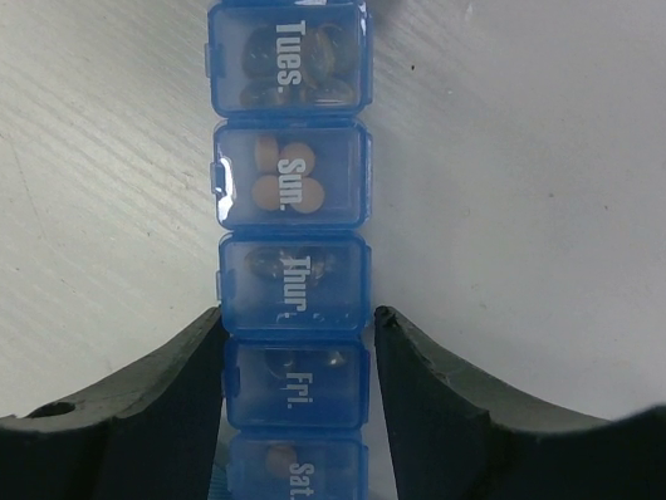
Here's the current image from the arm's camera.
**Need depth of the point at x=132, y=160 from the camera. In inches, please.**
approximately 5.6 in

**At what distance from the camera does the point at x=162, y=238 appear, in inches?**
approximately 5.8 in

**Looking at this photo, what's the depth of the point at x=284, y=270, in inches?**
approximately 5.1 in

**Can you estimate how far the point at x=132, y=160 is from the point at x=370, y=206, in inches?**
approximately 2.8 in

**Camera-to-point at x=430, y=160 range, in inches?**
approximately 5.6 in

